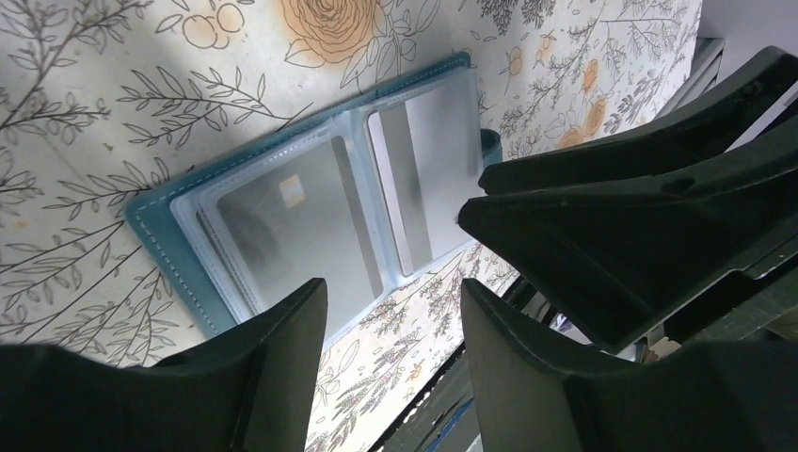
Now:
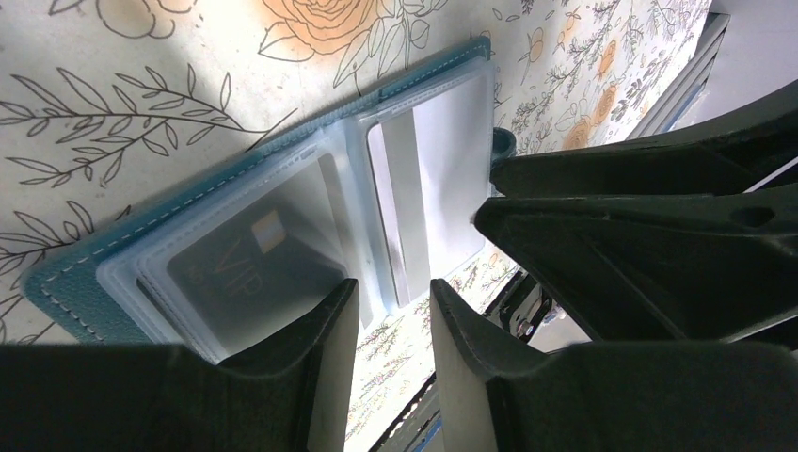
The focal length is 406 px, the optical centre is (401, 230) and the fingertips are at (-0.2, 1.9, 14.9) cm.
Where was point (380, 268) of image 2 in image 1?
[384, 240]
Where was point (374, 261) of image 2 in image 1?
[379, 232]
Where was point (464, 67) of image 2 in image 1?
[447, 73]
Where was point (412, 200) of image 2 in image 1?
[409, 178]
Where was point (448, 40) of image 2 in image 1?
[433, 55]
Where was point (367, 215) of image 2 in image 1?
[371, 190]
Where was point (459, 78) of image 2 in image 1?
[442, 80]
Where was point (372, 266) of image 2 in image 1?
[377, 237]
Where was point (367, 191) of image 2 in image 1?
[370, 168]
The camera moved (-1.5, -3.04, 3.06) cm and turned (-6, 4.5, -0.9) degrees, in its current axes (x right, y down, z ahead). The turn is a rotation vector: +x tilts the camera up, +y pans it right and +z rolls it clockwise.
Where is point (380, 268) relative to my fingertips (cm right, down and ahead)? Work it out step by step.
In image 1: (384, 240)
Lens distortion: small
Corrected for the turn = (384, 240) rotated by (6, -4.5, 0.9) degrees = (352, 197)
Disparity in y = 197 - 268 = -71 px
Pixels from centre = 197 - 230 = -33 px
Depth = (focal length × move down - pixels from centre × move ahead) / disparity = (406 × (-3.04) - (-33) × 3.06) / (-71) = (-1234.24 - (-100.98)) / (-71) = -1133.26 / (-71) = 16.0 cm
Right of the camera = (x - centre x) × depth / focal length = (380 - 401) × 16.0 / 406 = -0.8 cm
Down from the camera = (y - centre y) × depth / focal length = (268 - 230) × 16.0 / 406 = 1.5 cm
From the fingertips = (right, down, depth) - fingertips = (-0.8, 1.5, 16.0) - (-0.2, 1.9, 14.9) = (-0.6, -0.4, 1.1) cm
Is that point where the fingertips would close? maybe
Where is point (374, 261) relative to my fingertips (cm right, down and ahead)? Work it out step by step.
In image 1: (379, 232)
Lens distortion: small
Corrected for the turn = (379, 232) rotated by (6, -4.5, 0.9) degrees = (347, 189)
Disparity in y = 189 - 261 = -72 px
Pixels from centre = 189 - 230 = -41 px
Depth = (focal length × move down - pixels from centre × move ahead) / disparity = (406 × (-3.04) - (-41) × 3.06) / (-72) = (-1234.24 - (-125.46)) / (-72) = -1108.78 / (-72) = 15.4 cm
Right of the camera = (x - centre x) × depth / focal length = (374 - 401) × 15.4 / 406 = -1.0 cm
Down from the camera = (y - centre y) × depth / focal length = (261 - 230) × 15.4 / 406 = 1.2 cm
From the fingertips = (right, down, depth) - fingertips = (-1.0, 1.2, 15.4) - (-0.2, 1.9, 14.9) = (-0.8, -0.7, 0.5) cm
Is that point where the fingertips would close? maybe
